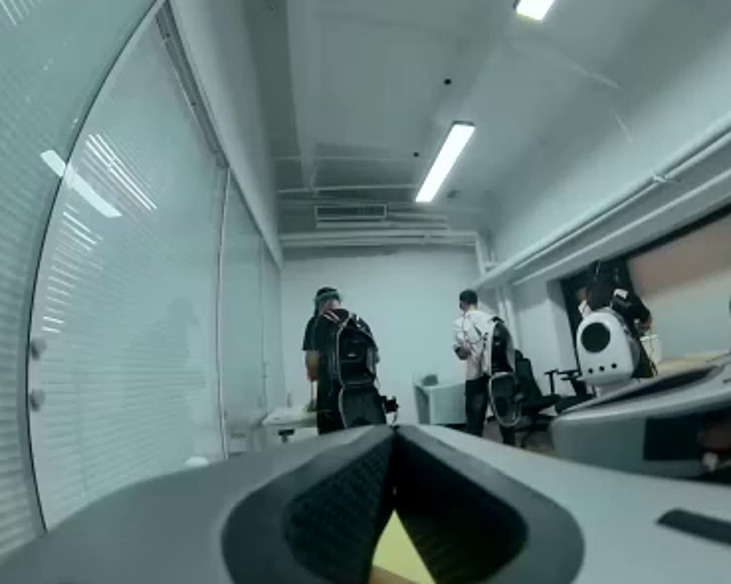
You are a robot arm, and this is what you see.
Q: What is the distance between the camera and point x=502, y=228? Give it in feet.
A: It's roughly 11.7 ft from the lens.
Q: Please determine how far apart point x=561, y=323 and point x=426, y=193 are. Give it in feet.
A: approx 6.9 ft
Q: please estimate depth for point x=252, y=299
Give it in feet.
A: The depth is 7.3 ft.
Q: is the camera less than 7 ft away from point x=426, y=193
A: no
